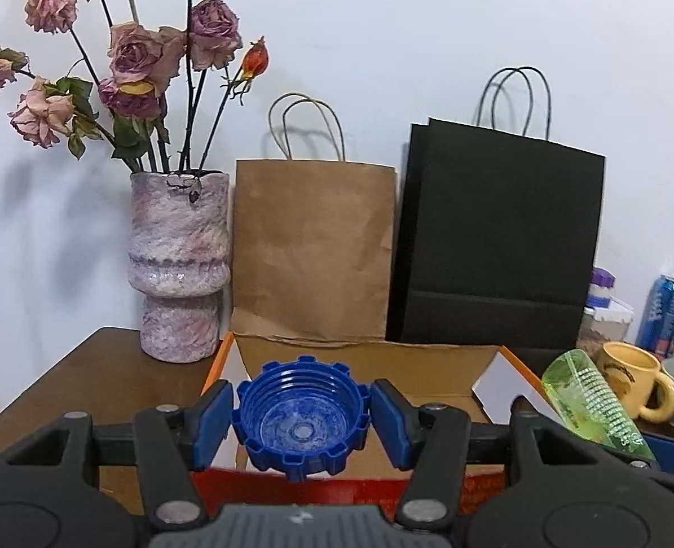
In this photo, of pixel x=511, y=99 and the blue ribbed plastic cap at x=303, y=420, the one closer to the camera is the blue ribbed plastic cap at x=303, y=420.
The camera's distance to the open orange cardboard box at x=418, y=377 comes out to 19.5 inches.
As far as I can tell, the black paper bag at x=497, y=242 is 19.2 inches from the camera.
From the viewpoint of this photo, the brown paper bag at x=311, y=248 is 20.9 inches away.
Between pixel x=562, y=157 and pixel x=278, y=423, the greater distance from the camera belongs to pixel x=562, y=157.
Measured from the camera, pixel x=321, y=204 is 20.7 inches away.
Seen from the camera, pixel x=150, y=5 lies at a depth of 19.6 inches.
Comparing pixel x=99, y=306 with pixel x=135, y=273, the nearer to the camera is pixel x=135, y=273.
